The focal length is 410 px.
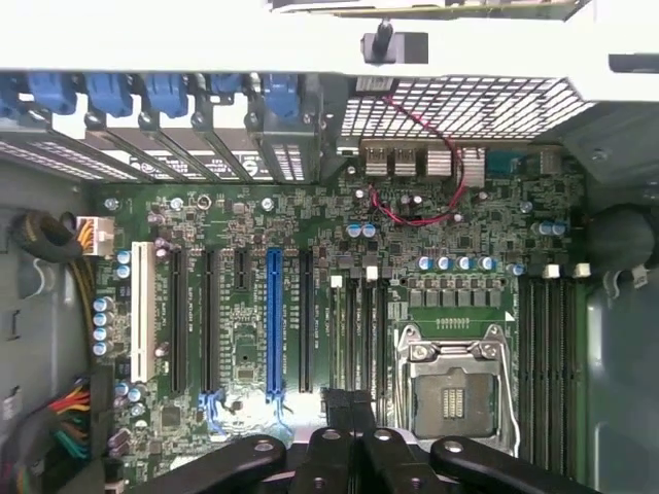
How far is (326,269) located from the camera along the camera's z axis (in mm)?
266

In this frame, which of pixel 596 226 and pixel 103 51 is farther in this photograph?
pixel 596 226

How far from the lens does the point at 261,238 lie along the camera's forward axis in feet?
0.87

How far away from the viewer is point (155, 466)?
0.26 m

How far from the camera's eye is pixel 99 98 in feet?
0.47

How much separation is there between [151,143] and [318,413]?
18.9 cm

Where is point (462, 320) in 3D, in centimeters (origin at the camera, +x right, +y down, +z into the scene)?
(8.9, 4.6, 26.8)

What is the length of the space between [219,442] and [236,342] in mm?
66

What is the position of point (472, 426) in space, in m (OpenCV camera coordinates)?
(0.094, 0.115, 0.264)

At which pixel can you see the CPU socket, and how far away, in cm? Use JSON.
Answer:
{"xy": [458, 387], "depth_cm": 26.5}

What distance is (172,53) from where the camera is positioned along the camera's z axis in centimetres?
11.4

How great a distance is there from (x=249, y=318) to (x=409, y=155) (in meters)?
0.14

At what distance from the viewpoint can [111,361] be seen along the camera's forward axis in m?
0.26

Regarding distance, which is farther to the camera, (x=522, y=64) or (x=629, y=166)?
(x=629, y=166)

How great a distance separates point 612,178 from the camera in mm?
213

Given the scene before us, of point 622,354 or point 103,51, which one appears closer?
point 103,51

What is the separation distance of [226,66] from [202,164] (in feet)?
0.35

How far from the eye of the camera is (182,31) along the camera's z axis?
114 millimetres
